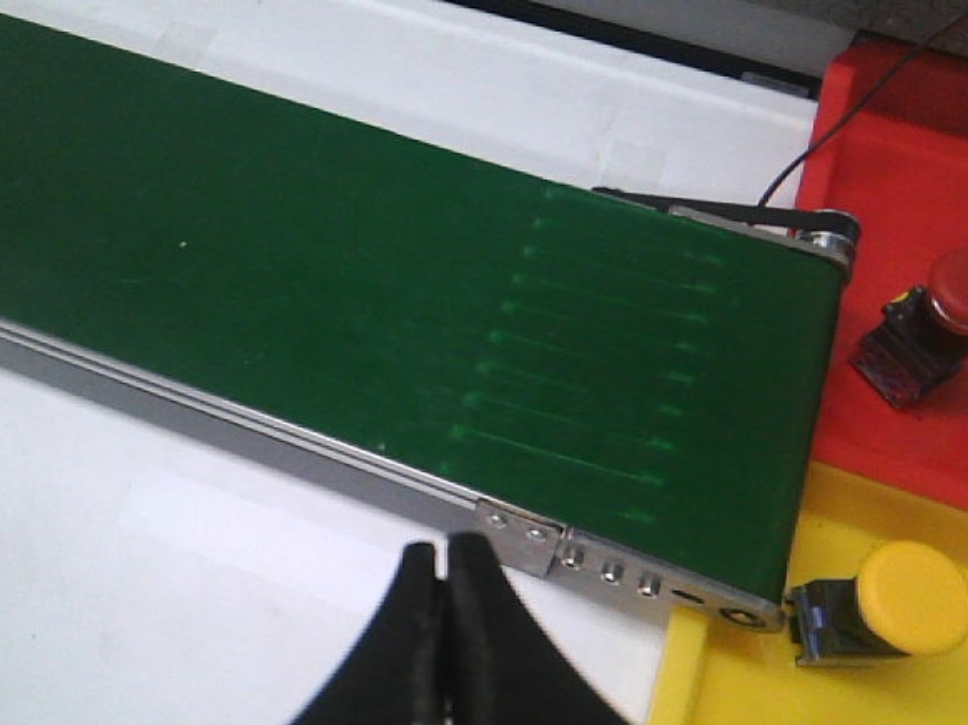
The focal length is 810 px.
Prompt: Can you tell me the distance from the gripper's fingers to the red tray located at (900, 165)?
Response: 43.7 centimetres

Prompt: Does reaching the red round cap mean moving the hand left or right?
Response: right

Prompt: Sideways move to line up with the yellow tray located at (734, 707), please.
Response: 11.6 centimetres to the right

Prompt: Which way is the yellow button from the gripper, left or right?
Response: right

